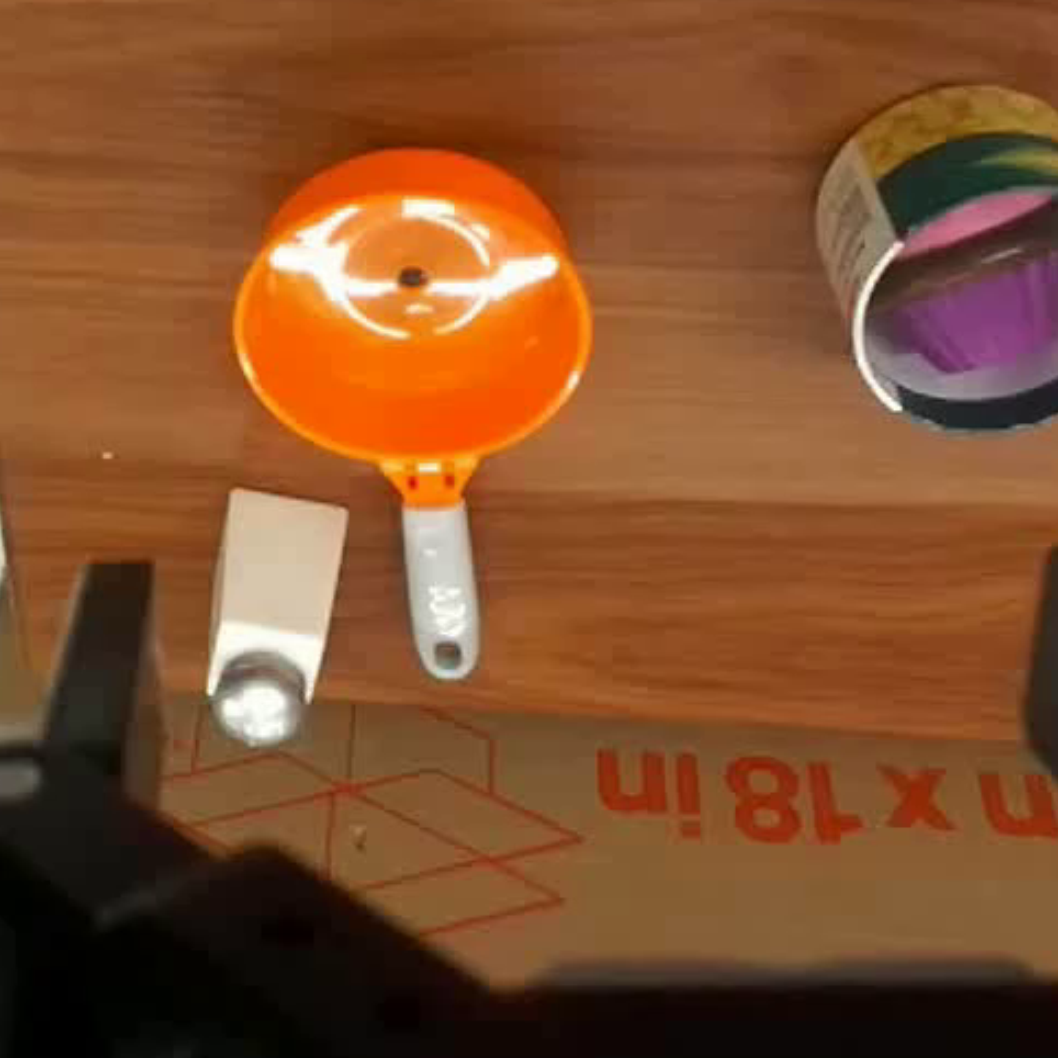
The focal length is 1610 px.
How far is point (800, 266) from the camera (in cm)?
42.3
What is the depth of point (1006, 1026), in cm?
9.2
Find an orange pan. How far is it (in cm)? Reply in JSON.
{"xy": [415, 328], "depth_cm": 43.2}
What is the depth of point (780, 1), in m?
0.383
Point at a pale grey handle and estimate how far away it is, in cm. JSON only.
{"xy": [435, 525], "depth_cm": 44.0}
